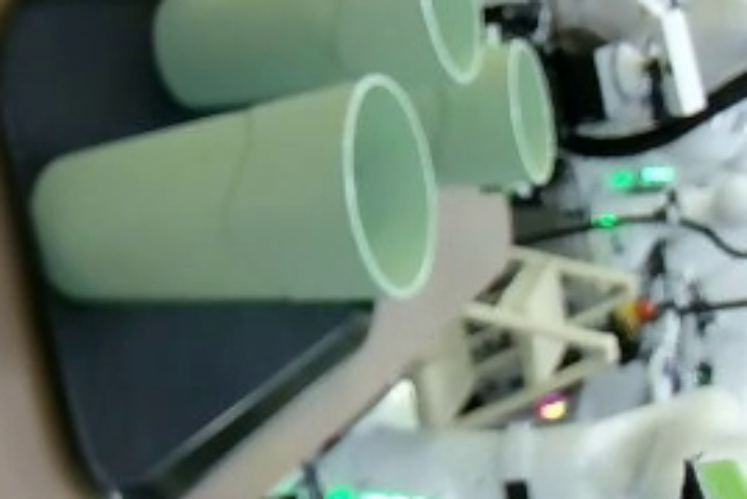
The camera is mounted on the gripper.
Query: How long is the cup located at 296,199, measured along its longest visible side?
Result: 7 inches
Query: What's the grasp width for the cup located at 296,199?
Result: 3 inches
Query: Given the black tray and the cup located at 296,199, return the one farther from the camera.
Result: the black tray
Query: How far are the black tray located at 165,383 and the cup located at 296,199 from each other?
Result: 7 inches
